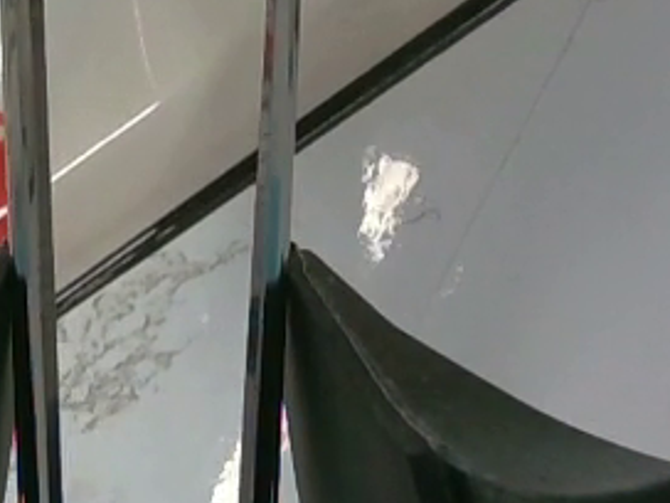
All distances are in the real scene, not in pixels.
Query: Estimate the distance that separates the point at column 405, row 388 and the point at column 520, row 464.
Result: 2 centimetres
Query: So how much further back is the point at column 89, row 159 than the point at column 405, row 388, then?
Result: 11 centimetres
Query: The point at column 520, row 464 closer than the point at column 217, row 385? Yes or no?
Result: yes
Query: Check whether the distance from the camera to the point at column 607, row 289 exceeds 10 centimetres. Yes or no?
Result: yes
Query: Tell me how far it is between the point at column 217, row 385 and the point at column 607, row 289.
Result: 9 centimetres
Query: Check whether the point at column 636, row 292 lies at a greater depth than the point at column 8, row 373. Yes or no?
Result: yes
